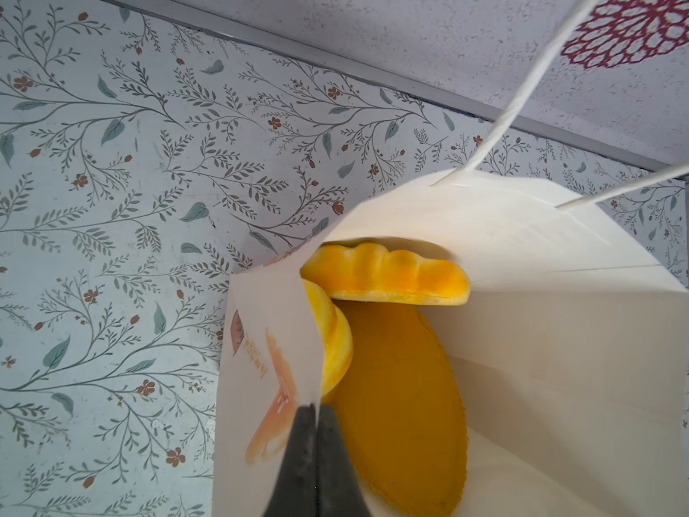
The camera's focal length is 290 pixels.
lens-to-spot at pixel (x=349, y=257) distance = 18 cm
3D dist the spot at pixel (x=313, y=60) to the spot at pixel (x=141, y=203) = 28 cm
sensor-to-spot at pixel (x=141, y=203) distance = 30 cm
